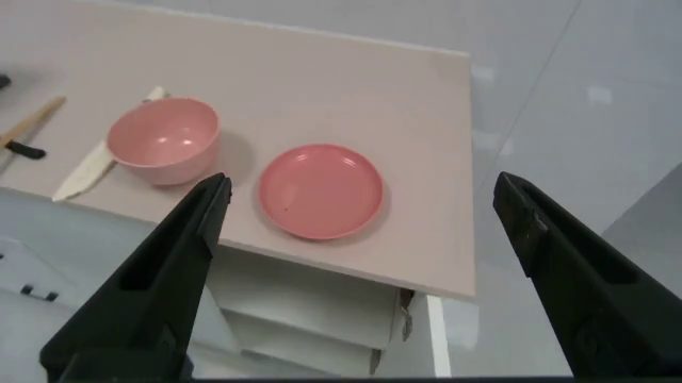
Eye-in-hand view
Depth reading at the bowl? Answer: 20.8 inches.
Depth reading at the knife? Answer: 19.4 inches.
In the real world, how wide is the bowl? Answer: 5.8 inches.
